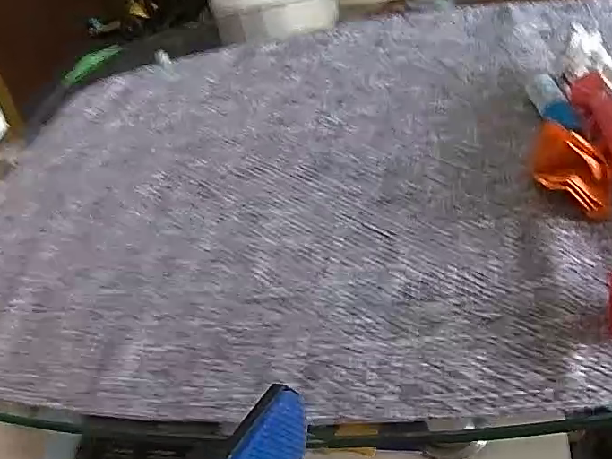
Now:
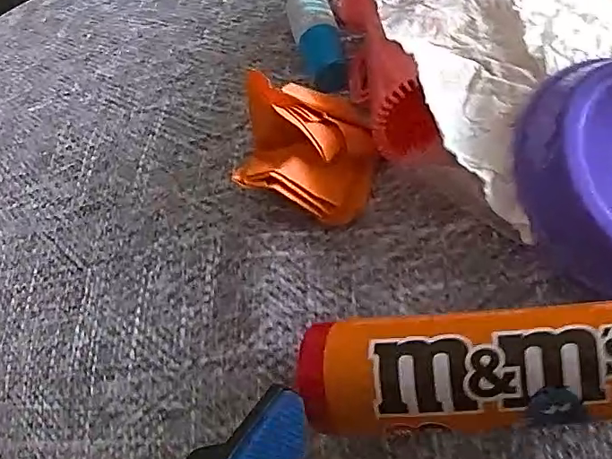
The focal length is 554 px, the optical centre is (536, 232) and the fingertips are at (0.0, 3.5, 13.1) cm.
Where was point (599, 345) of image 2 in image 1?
out of view
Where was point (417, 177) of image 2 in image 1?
out of view
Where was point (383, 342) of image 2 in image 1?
out of view
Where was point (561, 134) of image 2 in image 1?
out of view
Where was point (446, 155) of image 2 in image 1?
out of view
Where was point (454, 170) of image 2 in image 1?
out of view
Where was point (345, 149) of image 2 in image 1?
[605, 174]
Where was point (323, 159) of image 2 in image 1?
[595, 178]
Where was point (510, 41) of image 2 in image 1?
out of view
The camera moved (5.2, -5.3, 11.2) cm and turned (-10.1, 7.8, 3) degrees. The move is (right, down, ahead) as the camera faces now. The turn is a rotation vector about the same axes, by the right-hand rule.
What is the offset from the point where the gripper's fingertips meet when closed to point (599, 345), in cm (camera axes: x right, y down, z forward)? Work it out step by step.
Match in image 1: out of view, so can't triangulate
Depth ≈ 11.3 cm
Right of the camera = (x - centre x) * depth / focal length = (599 - 536) * 11.3 / 554 = 1.3 cm
Down from the camera = (y - centre y) * depth / focal length = (345 - 232) * 11.3 / 554 = 2.3 cm
Offset = (right, down, depth) - fingertips = (1.3, 2.3, 11.3) - (0.0, 3.5, 13.1) = (1.3, -1.2, -1.8) cm
Between the fingers? maybe
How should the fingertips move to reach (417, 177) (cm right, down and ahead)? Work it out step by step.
Match in image 1: out of view, so can't triangulate
Depth ≈ 17.6 cm
Right of the camera = (x - centre x) * depth / focal length = (417 - 536) * 17.6 / 554 = -3.8 cm
Down from the camera = (y - centre y) * depth / focal length = (177 - 232) * 17.6 / 554 = -1.7 cm
Offset = (right, down, depth) - fingertips = (-3.8, -1.7, 17.6) - (0.0, 3.5, 13.1) = (-3.8, -5.2, 4.5) cm
Between the fingers? no
